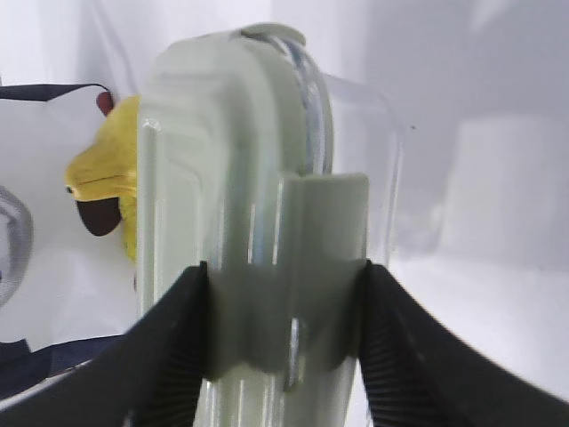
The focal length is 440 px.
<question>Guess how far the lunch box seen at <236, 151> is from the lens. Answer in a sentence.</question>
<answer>The distance from the camera to the lunch box seen at <236, 151> is 109 mm.</answer>
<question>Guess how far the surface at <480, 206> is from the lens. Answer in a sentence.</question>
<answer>The distance from the camera to the surface at <480, 206> is 171 mm.</answer>
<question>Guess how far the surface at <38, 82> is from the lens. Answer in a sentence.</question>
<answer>The distance from the camera to the surface at <38, 82> is 600 mm.</answer>
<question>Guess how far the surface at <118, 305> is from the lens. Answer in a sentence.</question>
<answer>The distance from the camera to the surface at <118, 305> is 381 mm.</answer>
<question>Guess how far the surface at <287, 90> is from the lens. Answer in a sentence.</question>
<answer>The distance from the camera to the surface at <287, 90> is 108 mm.</answer>
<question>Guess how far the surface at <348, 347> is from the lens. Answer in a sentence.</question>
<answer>The distance from the camera to the surface at <348, 347> is 114 mm.</answer>
